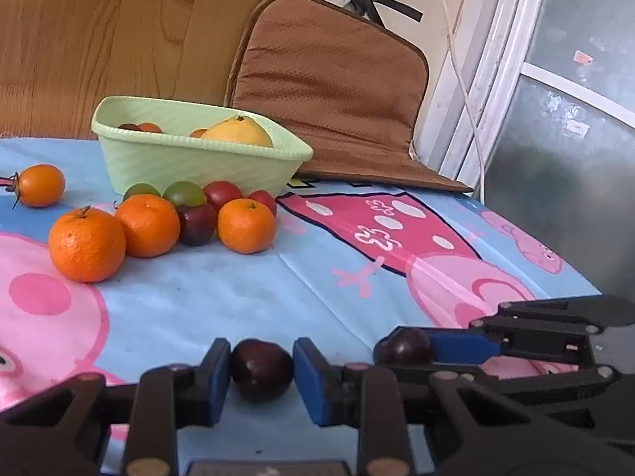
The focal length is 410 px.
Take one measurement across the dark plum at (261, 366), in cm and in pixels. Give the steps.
True size: about 2.5 cm
Opposite edges: (261, 340), (261, 403)
Apparent size = 403 - 340 = 63 px
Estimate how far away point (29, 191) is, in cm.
23.6
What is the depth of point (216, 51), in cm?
48.1
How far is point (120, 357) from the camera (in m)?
0.164
